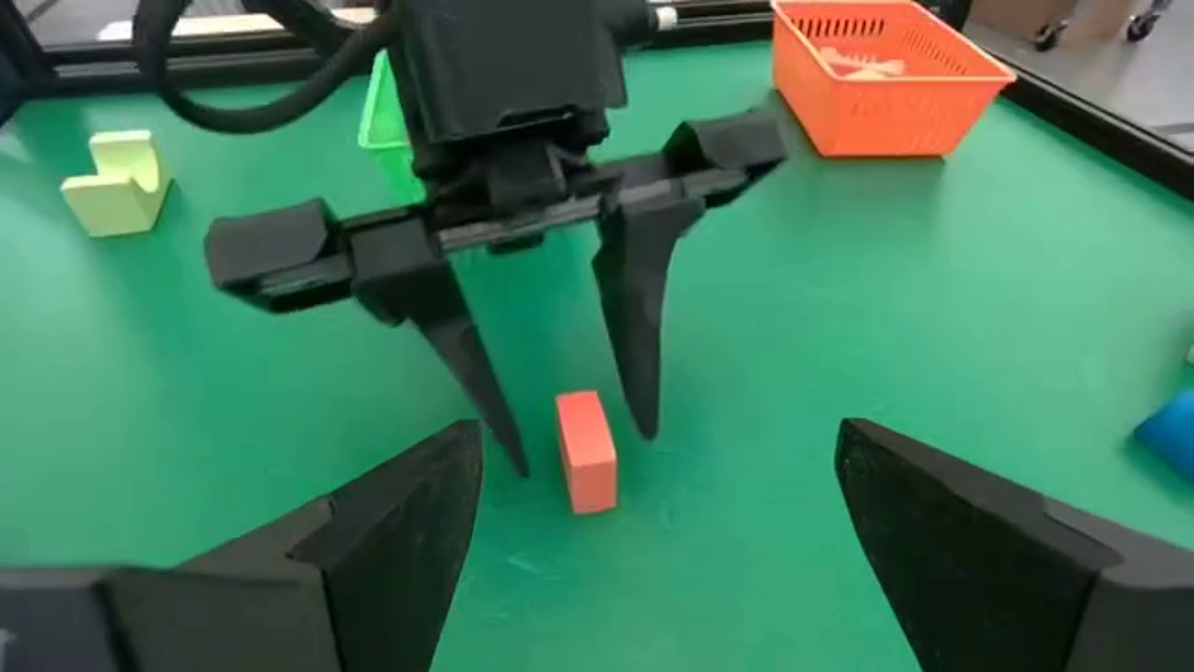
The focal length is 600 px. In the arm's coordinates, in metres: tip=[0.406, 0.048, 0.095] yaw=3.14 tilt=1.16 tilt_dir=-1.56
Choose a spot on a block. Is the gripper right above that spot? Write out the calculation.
Block: pixel (586, 450)
Spot straight below the gripper: (644, 642)
Error right in the picture ~ -0.017 m
Error up in the picture ~ 0.049 m
Picture right, in the arm's axes = (cos(yaw), sin(yaw)) = (cos(3.14), sin(3.14)) = (-1.000, 0.002)
Picture up, in the arm's axes = (-sin(yaw), cos(yaw)) = (-0.002, -1.000)
Move = error right * picture right + error up * picture up = -0.017 * (-1.000, 0.002) + 0.049 * (-0.002, -1.000) = (0.017, -0.049) m
New position = tip + move = (0.406, 0.048) + (0.017, -0.049) = (0.423, -0.001) m
Length of the move = sqrt(0.017**2 + (-0.049)**2) = 0.052 m
Lined up (within 0.02 m)? 0.052 >= 0.02, so no
